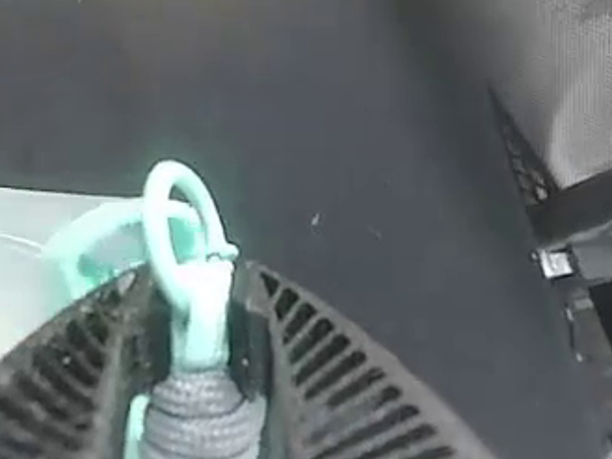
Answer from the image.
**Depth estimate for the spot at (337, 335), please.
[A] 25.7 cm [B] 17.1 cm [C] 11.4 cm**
C

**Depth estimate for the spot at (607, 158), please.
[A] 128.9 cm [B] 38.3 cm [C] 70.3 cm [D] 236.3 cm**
C

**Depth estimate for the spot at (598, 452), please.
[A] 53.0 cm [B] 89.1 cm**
A

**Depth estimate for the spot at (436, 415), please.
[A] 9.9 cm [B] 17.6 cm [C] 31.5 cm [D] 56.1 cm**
A

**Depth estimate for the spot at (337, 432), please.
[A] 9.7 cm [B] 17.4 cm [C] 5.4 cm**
A

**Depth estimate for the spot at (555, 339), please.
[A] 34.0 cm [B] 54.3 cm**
B

